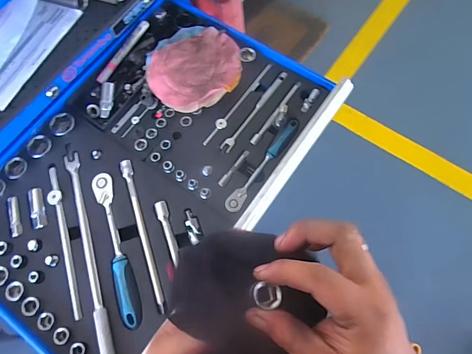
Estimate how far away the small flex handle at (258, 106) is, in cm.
60.4
